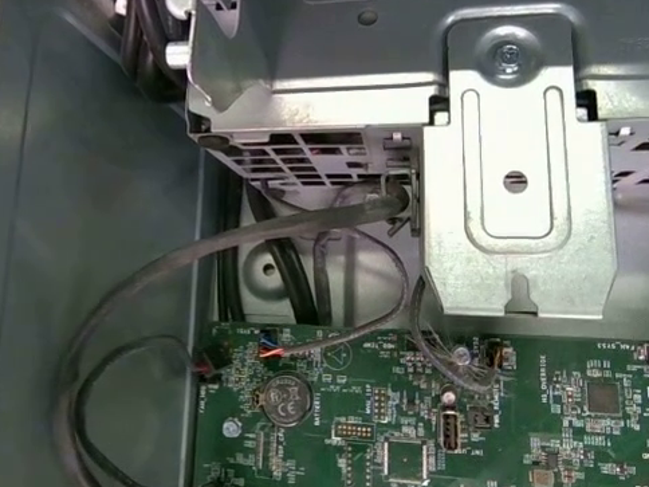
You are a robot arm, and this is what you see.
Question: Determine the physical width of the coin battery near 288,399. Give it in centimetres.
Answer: 2.2 cm.

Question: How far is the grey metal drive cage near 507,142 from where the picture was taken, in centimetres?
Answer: 13.1 cm.

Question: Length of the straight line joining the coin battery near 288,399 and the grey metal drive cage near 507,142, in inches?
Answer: 5.6 in.

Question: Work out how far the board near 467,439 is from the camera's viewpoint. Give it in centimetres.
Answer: 20.5 cm.

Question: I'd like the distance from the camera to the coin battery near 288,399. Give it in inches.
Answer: 8.6 in.

